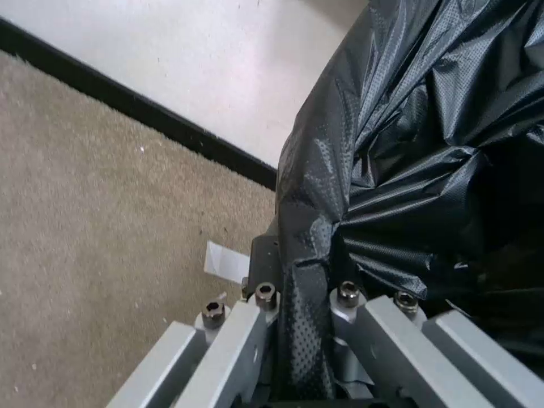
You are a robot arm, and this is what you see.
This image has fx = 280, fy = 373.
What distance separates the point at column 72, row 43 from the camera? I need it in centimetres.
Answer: Depth: 47.7cm.
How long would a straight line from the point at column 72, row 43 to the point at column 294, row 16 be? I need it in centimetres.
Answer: The distance is about 39.0cm.
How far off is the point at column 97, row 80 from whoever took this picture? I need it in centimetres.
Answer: Depth: 51.2cm.
